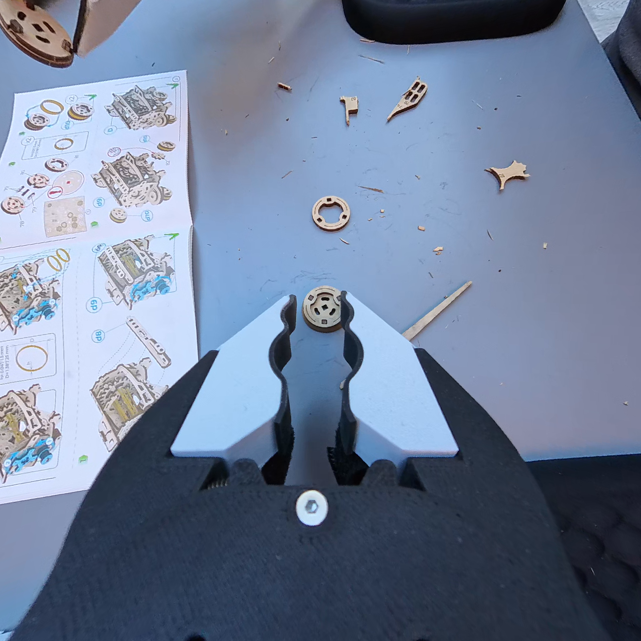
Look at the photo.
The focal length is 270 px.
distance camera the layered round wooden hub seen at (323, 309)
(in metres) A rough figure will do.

0.17 metres

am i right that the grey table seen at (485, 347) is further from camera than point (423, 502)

yep

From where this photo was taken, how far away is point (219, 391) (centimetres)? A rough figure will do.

8 centimetres

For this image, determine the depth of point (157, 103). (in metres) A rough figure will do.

0.22 metres

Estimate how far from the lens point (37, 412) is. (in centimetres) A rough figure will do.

16 centimetres

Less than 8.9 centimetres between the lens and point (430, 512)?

yep

